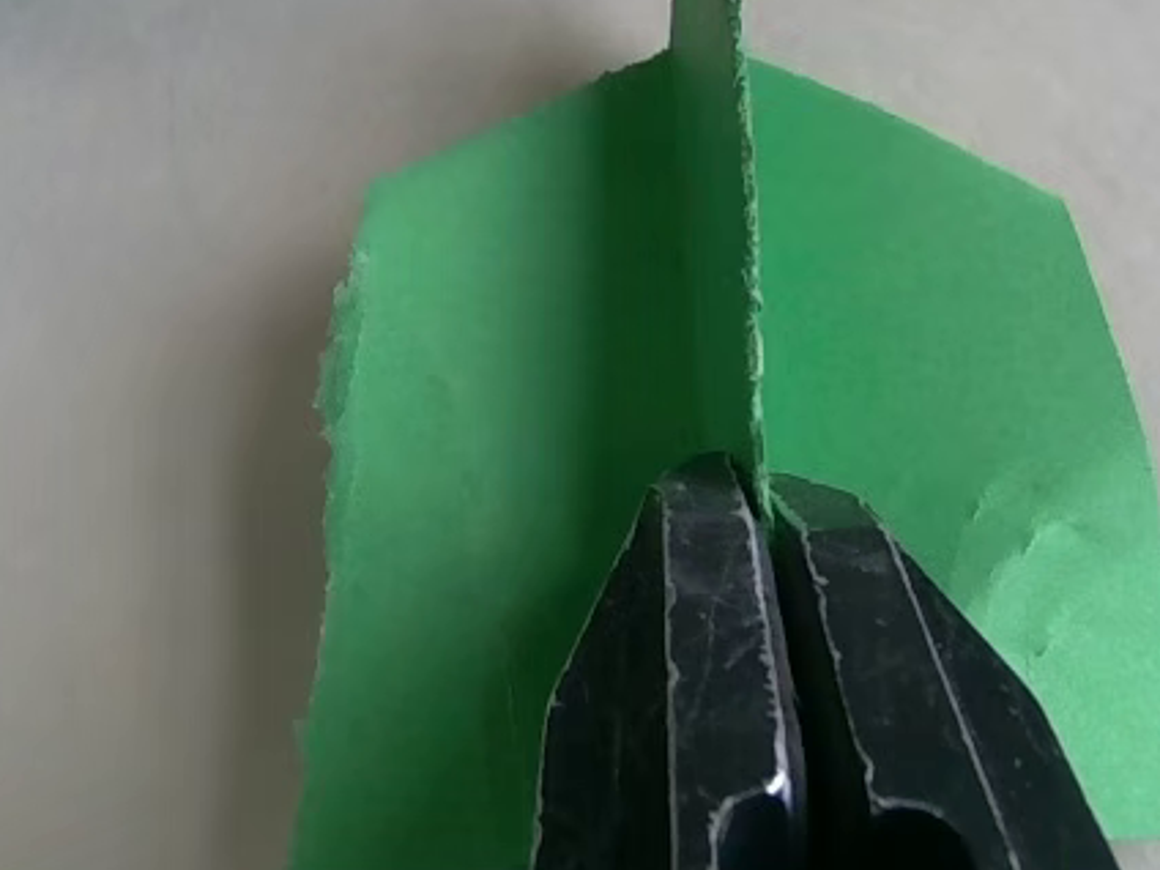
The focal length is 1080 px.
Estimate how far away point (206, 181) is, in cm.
15.6
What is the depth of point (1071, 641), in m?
0.103
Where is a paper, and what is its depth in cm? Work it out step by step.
Position in the image: (562, 299)
Edges: (332, 335), (1091, 289)
Size in pixels = sqrt((1091 - 332)**2 + (335 - 289)**2) = 760 px
Physical size ~ 8.5 cm
Distance from the camera = focal length * physical size / size in pixels = 1080 * 8.5 / 760 = 12.1 cm
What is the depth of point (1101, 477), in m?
0.111
